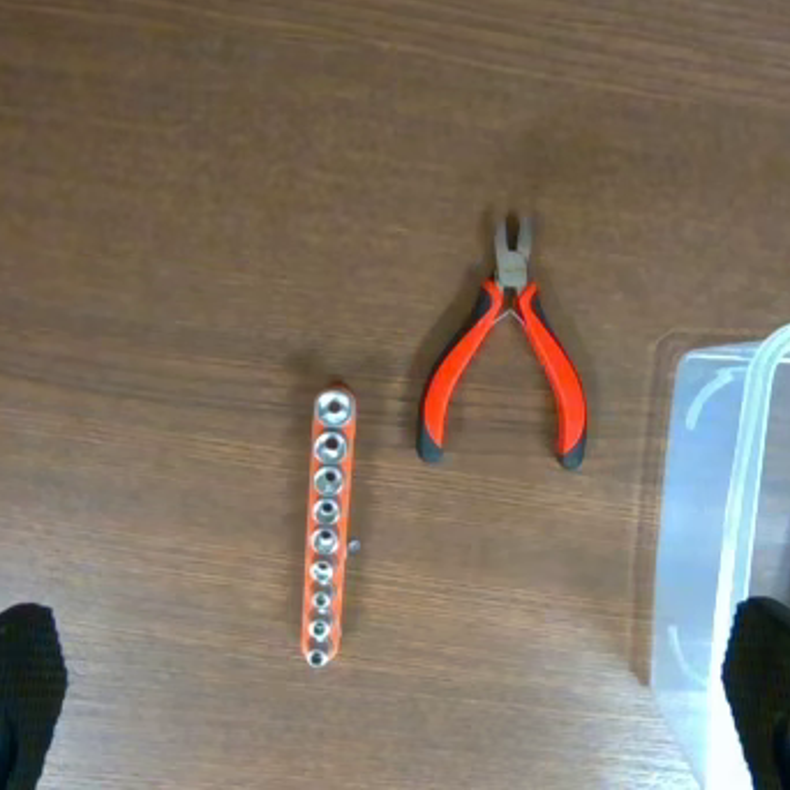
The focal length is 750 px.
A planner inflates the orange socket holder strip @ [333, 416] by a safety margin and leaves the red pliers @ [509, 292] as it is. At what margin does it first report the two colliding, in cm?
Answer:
approximately 2.7 cm
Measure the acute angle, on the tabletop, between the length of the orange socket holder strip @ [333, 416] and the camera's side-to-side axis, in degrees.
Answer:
approximately 86 degrees
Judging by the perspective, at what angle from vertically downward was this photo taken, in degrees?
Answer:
approximately 4 degrees
